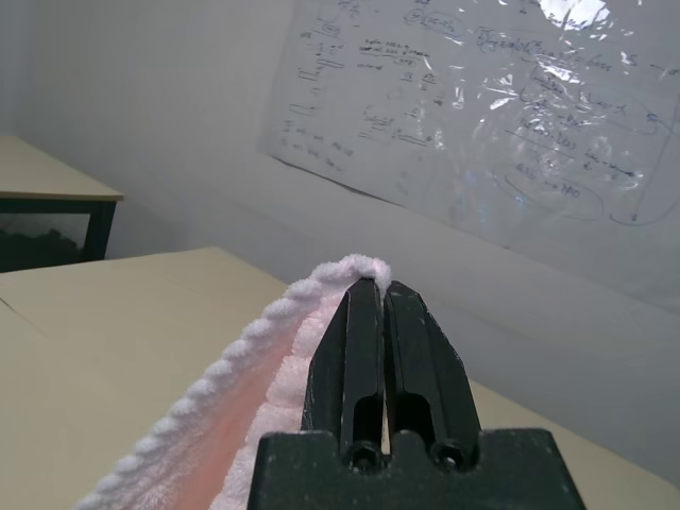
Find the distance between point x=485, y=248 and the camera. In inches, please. That's 45.4 in.
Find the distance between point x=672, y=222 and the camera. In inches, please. Close to 38.3 in.
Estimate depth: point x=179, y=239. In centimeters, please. I'd estimate 163.4 cm.
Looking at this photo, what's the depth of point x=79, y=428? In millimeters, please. Depth: 471 mm.
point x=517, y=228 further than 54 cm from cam yes
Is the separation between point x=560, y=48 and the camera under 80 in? yes
